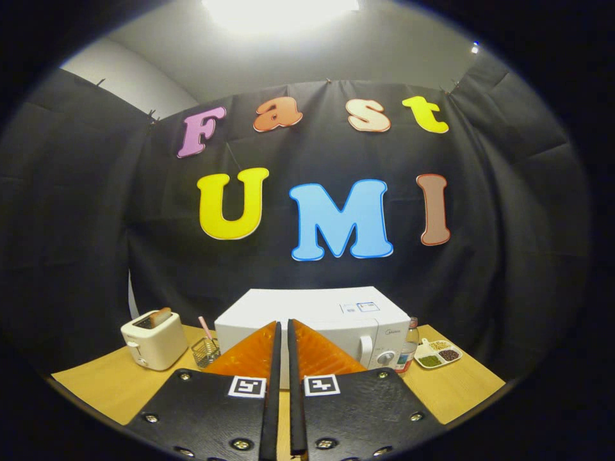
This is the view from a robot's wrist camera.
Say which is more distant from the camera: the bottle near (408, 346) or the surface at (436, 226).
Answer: the surface at (436, 226)
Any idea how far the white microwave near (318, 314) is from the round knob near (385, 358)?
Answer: I get 193 mm.
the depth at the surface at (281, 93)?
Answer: It's 861 mm away.
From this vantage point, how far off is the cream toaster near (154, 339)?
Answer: Around 360 mm.
